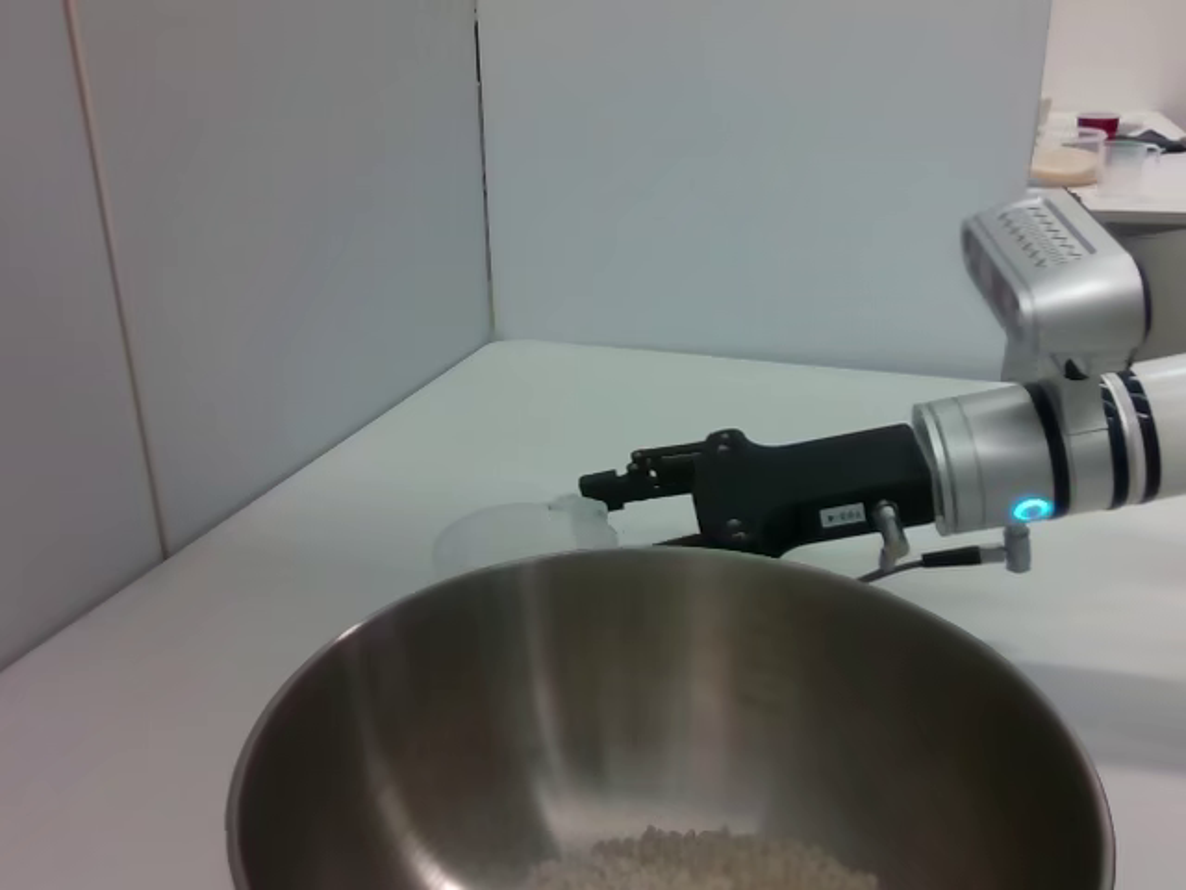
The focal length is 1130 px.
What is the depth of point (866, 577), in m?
0.52
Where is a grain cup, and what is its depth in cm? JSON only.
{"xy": [523, 538], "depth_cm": 59.5}
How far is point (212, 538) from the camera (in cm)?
60.2
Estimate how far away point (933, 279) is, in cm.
79.1
